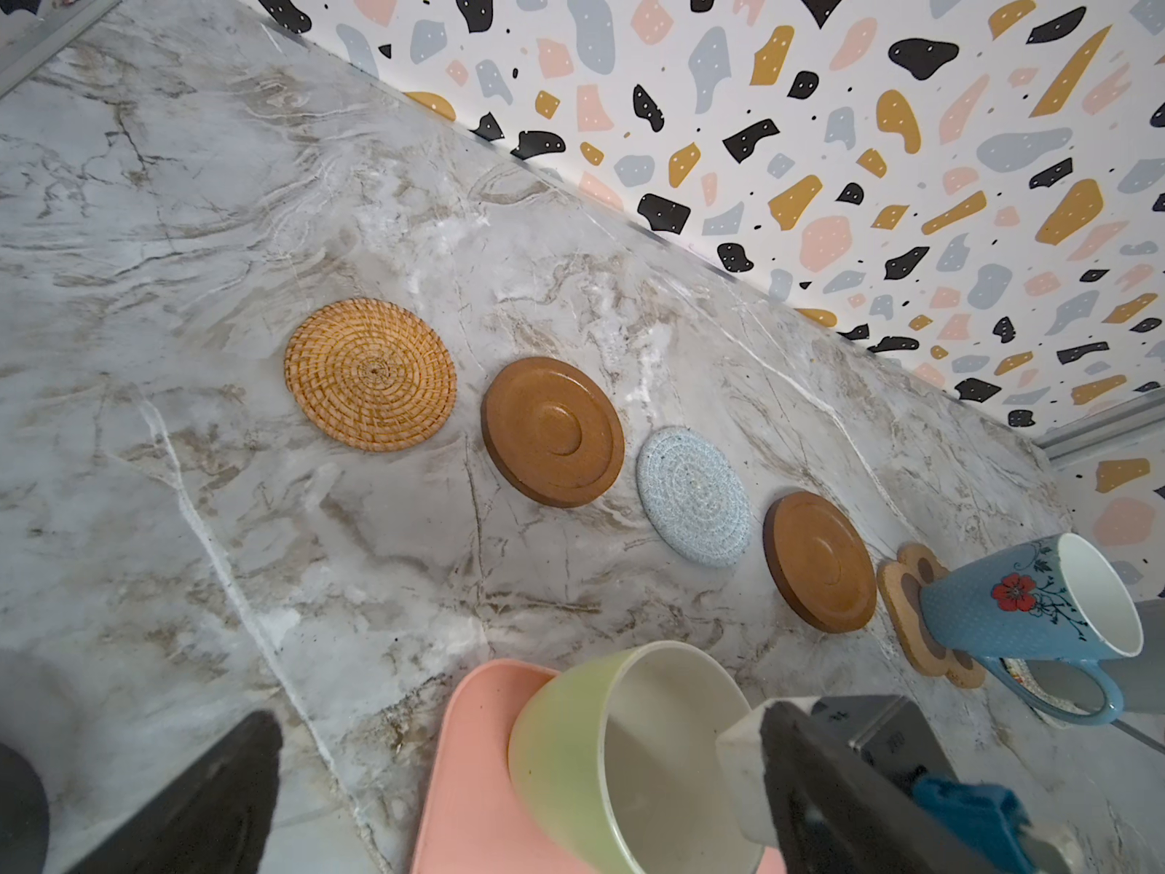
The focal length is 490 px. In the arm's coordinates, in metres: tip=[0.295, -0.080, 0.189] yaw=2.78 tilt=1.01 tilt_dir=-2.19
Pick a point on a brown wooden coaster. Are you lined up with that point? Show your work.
Brown wooden coaster: pixel (553, 432)
Spot straight below the gripper: (371, 745)
Error right in the image ≈ 0.101 m
Error up in the image ≈ 0.183 m
Image right, in the arm's axes = (cos(yaw), sin(yaw)) = (cos(2.78), sin(2.78)) = (-0.935, 0.354)
Image up, in the arm's axes = (-sin(yaw), cos(yaw)) = (-0.354, -0.935)
Move = error right × image right + error up × image up = 0.101 × (-0.935, 0.354) + 0.183 × (-0.354, -0.935) = (-0.159, -0.135) m
Goal = tip + move = (0.295, -0.080) + (-0.159, -0.135) = (0.136, -0.215) m
Distance to move = √((-0.159)² + (-0.135)²) = 0.209 m
Lined up (within 0.02 m)? 0.209 ≥ 0.02, so no
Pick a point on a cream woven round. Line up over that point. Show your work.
Cream woven round: pixel (368, 365)
Spot straight below the gripper: (371, 745)
Error right in the image ≈ -0.030 m
Error up in the image ≈ 0.201 m
Image right, in the arm's axes = (cos(yaw), sin(yaw)) = (cos(2.78), sin(2.78)) = (-0.935, 0.354)
Image up, in the arm's axes = (-sin(yaw), cos(yaw)) = (-0.354, -0.935)
Move = error right × image right + error up × image up = -0.030 × (-0.935, 0.354) + 0.201 × (-0.354, -0.935) = (-0.043, -0.199) m
Goal = tip + move = (0.295, -0.080) + (-0.043, -0.199) = (0.252, -0.279) m
Distance to move = √((-0.043)² + (-0.199)²) = 0.204 m
Lined up before the move (within 0.02 m)? 0.204 ≥ 0.02, so no
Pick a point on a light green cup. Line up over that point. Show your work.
Light green cup: pixel (625, 787)
Spot straight below the gripper: (371, 745)
Error right in the image ≈ 0.124 m
Error up in the image ≈ -0.018 m
Image right, in the arm's axes = (cos(yaw), sin(yaw)) = (cos(2.78), sin(2.78)) = (-0.935, 0.354)
Image up, in the arm's axes = (-sin(yaw), cos(yaw)) = (-0.354, -0.935)
Move = error right × image right + error up × image up = 0.124 × (-0.935, 0.354) + (-0.018) × (-0.354, -0.935) = (-0.110, 0.061) m
Goal = tip + move = (0.295, -0.080) + (-0.110, 0.061) = (0.185, -0.019) m
Distance to move = √((-0.110)² + 0.061²) = 0.126 m
Lined up before the move (within 0.02 m)? 0.126 ≥ 0.02, so no
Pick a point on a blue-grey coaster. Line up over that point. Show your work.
Blue-grey coaster: pixel (689, 483)
Spot straight below the gripper: (371, 745)
Error right in the image ≈ 0.218 m
Error up in the image ≈ 0.166 m
Image right, in the arm's axes = (cos(yaw), sin(yaw)) = (cos(2.78), sin(2.78)) = (-0.935, 0.354)
Image up, in the arm's axes = (-sin(yaw), cos(yaw)) = (-0.354, -0.935)
Move = error right × image right + error up × image up = 0.218 × (-0.935, 0.354) + 0.166 × (-0.354, -0.935) = (-0.263, -0.078) m
Goal = tip + move = (0.295, -0.080) + (-0.263, -0.078) = (0.032, -0.158) m
Distance to move = √((-0.263)² + (-0.078)²) = 0.274 m
Lined up before the move (within 0.02 m)? 0.274 ≥ 0.02, so no
